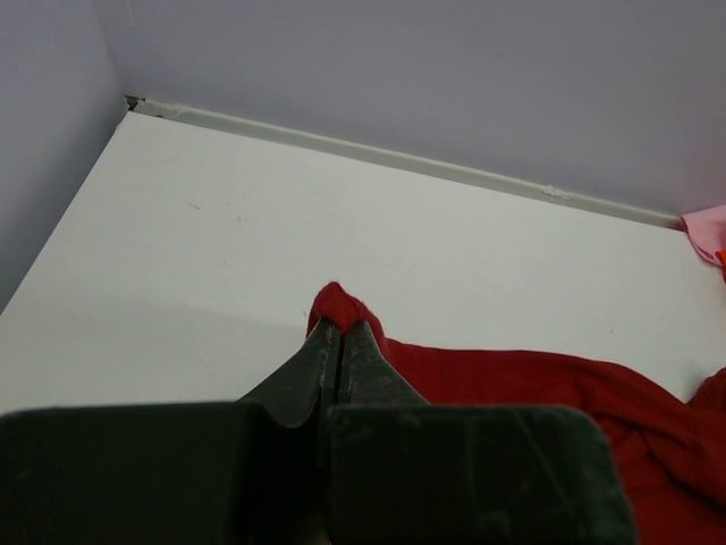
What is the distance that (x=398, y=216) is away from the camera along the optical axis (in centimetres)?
56.4

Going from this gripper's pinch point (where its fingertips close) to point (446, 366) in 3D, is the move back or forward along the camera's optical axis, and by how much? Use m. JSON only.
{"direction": "forward", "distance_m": 0.312}

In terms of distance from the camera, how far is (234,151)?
574mm

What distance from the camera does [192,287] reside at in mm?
462

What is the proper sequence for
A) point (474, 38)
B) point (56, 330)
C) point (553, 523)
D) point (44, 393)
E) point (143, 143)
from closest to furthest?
point (553, 523)
point (44, 393)
point (56, 330)
point (474, 38)
point (143, 143)

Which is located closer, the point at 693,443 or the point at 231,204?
the point at 693,443

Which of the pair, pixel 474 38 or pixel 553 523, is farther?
pixel 474 38

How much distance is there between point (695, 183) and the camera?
615mm

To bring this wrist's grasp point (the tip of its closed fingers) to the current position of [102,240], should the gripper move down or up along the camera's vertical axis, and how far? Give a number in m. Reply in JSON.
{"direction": "up", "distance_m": 0.058}

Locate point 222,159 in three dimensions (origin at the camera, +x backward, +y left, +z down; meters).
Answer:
(-0.563, 0.182, -0.152)

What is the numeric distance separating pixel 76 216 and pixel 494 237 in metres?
0.492

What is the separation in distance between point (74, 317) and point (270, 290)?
0.188 meters

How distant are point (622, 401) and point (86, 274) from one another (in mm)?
561

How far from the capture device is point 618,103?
53.3 centimetres

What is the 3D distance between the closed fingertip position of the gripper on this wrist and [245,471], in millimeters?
109

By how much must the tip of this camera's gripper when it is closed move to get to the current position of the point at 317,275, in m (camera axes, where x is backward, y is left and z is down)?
(-0.347, 0.049, -0.020)

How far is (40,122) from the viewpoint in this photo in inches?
18.34

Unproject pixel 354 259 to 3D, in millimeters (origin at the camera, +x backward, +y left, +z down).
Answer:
(-517, 14, -22)

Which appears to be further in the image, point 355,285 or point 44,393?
point 355,285

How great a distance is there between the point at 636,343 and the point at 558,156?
26.6 cm

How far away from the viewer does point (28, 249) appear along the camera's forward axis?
1.547 ft

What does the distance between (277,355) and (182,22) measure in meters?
0.403

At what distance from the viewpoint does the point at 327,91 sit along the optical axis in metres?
0.567

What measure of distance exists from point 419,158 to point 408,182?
58 mm

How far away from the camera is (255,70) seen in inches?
21.85

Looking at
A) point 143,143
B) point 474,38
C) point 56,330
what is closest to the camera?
point 56,330

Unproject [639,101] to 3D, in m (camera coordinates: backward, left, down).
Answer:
(-0.527, -0.328, -0.212)
